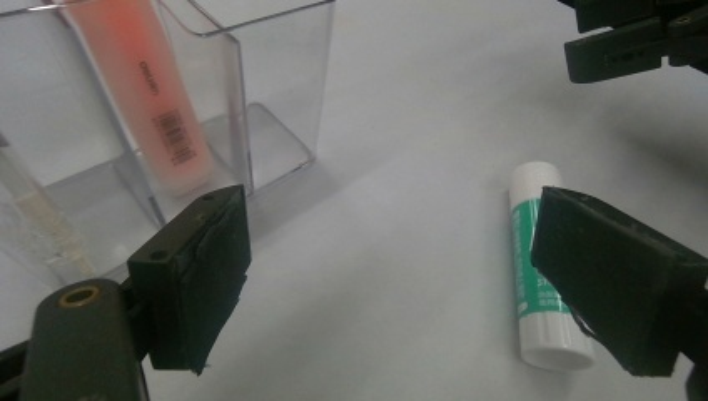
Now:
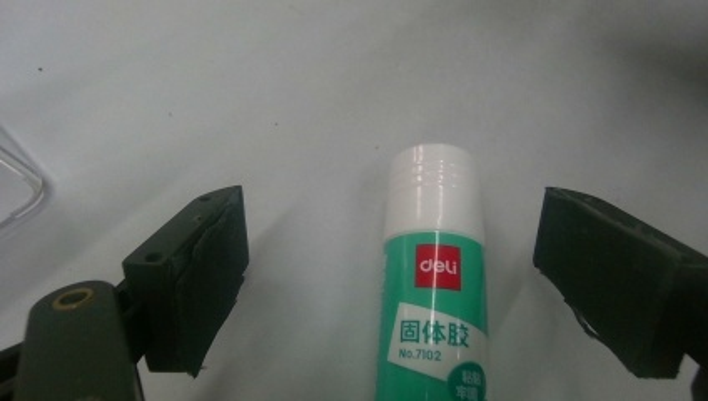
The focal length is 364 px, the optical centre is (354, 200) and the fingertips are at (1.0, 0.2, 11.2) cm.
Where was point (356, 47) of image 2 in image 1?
[473, 109]
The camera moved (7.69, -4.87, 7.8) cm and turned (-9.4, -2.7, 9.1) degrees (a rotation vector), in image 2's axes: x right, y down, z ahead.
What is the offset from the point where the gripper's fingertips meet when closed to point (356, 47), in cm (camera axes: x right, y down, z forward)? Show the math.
Match in image 1: (473, 109)
Lens distortion: small
With the camera's turn undone = (473, 109) rotated by (9.4, 2.7, -9.1) degrees = (478, 19)
Parallax in x = 478 - 356 = 122 px
Pixels from centre = 478 - 354 = 124 px
Depth = (focal length * move right - pixels from centre * move ahead) / parallax = (364 * 7.69 - 124 * 7.8) / 122 = (2799.16 - 967.2) / 122 = 1831.96 / 122 = 15.0 cm
Right of the camera = (x - centre x) * depth / focal length = (356 - 354) * 15.0 / 364 = 0.1 cm
Down from the camera = (y - centre y) * depth / focal length = (47 - 200) * 15.0 / 364 = -6.3 cm
From the fingertips = (right, down, depth) - fingertips = (0.1, -6.3, 15.0) - (1.0, 0.2, 11.2) = (-0.9, -6.5, 3.8) cm
Would closing now pinch that exact spot? no
